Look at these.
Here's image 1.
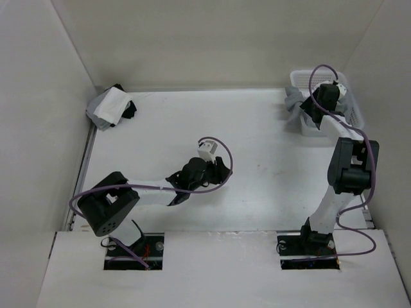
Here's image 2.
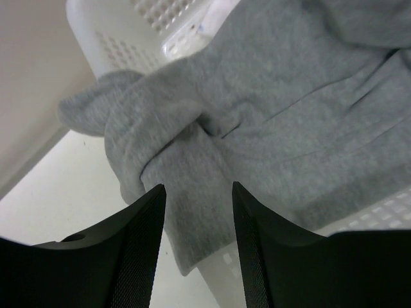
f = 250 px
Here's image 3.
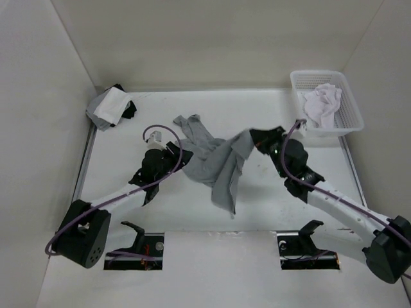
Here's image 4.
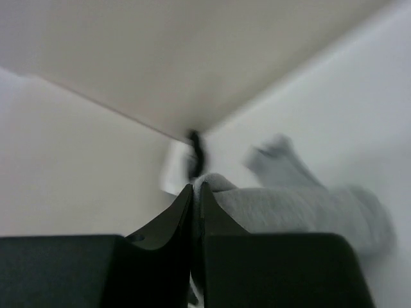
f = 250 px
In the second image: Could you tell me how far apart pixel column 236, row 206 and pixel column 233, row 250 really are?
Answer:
5.3 cm.
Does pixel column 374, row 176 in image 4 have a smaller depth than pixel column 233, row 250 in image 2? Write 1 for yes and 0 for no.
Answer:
0
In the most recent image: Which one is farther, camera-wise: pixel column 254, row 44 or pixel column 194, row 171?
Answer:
Pixel column 194, row 171.
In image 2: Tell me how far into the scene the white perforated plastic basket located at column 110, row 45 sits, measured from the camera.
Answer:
23.4 cm.
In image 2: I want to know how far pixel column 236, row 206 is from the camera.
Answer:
13.3 cm.
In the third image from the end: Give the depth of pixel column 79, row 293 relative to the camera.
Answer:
5.7 cm.
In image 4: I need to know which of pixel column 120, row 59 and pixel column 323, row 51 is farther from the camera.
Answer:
Pixel column 120, row 59.
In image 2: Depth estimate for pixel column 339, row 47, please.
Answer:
20.5 cm.
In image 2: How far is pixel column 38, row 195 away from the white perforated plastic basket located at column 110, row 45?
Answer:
28.6 cm.
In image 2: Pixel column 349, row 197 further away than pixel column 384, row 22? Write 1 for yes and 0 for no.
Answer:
1
